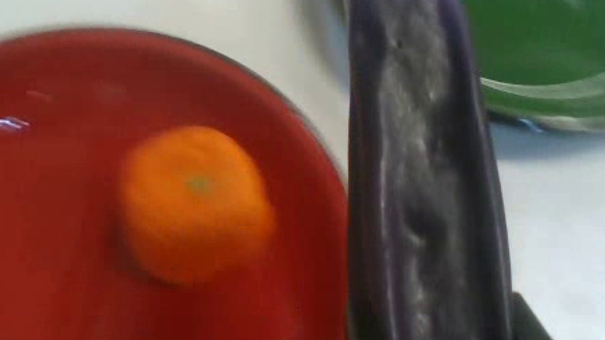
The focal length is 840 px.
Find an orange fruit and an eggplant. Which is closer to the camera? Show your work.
Orange fruit: pixel (196, 200), depth ~ 33.2 cm
Eggplant: pixel (421, 189), depth ~ 16.9 cm
Comparison: 16.9 < 33.2
Closer: eggplant
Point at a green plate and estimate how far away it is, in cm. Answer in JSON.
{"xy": [589, 25], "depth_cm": 41.9}
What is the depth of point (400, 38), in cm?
17.9
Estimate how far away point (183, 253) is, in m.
0.339
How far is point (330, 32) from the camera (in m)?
0.414
